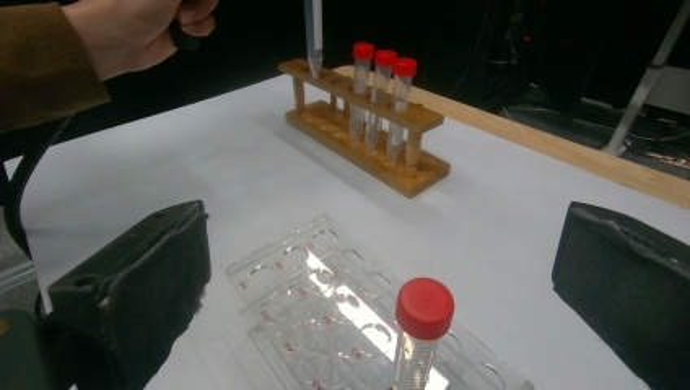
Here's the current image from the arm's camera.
What's the minimum gripper opening that fits around the red cap near 425,307?
A) 0.8 inches B) 1.7 inches
A
what is distance between the red cap near 425,307 and the wooden rack near 319,119
A) 15.6 inches B) 5.6 inches C) 9.3 inches D) 3.3 inches
A
How much distance separates the camera from the wooden rack?
A) 9.6 inches B) 4.8 inches C) 19.3 inches
C
